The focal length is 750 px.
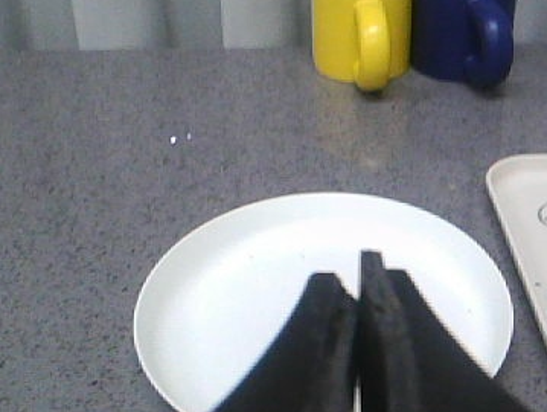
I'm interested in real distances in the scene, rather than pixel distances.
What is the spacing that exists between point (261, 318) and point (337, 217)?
0.281ft

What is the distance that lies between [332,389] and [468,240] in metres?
0.335

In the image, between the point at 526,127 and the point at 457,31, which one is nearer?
the point at 526,127

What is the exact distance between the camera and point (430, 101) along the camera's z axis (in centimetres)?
59.7

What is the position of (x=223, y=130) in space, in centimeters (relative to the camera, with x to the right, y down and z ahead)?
(-3.8, -5.8, 57.4)

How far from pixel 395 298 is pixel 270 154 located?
0.436 metres

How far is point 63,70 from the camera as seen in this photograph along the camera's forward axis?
2.256ft

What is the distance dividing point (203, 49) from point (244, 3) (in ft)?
0.198

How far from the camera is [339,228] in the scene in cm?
45.0

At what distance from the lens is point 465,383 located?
0.272 ft

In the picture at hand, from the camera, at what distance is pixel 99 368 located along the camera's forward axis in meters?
0.380

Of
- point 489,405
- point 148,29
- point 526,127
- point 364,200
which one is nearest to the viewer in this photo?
point 489,405

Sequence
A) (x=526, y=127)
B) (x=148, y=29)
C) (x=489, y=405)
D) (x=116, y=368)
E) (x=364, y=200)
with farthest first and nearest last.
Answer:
(x=148, y=29)
(x=526, y=127)
(x=364, y=200)
(x=116, y=368)
(x=489, y=405)

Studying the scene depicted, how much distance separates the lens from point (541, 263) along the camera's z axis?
1.362 ft

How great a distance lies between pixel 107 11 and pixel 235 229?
14.04 inches

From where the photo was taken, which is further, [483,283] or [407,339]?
[483,283]

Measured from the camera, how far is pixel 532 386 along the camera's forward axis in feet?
1.132

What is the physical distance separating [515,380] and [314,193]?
19.4 cm

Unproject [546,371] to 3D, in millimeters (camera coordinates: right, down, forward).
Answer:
(129, 79, 351)

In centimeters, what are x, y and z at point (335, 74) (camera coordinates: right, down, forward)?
(5.4, -11.4, 64.0)

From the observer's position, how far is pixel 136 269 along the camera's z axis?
44.3 centimetres

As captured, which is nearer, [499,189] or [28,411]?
[28,411]

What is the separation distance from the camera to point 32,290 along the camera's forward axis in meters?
0.432
